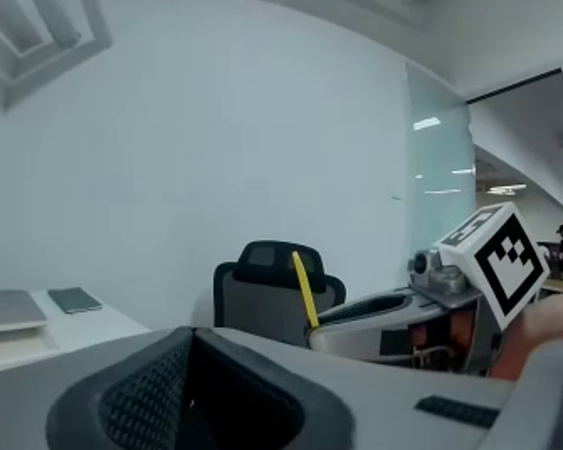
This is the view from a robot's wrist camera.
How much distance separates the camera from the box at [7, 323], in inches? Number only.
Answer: 13.6
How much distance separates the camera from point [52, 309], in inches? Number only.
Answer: 24.4
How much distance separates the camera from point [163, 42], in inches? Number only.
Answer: 40.1
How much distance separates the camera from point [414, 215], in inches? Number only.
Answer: 69.0
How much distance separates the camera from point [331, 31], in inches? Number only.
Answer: 58.2
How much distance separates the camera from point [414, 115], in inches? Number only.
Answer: 69.9
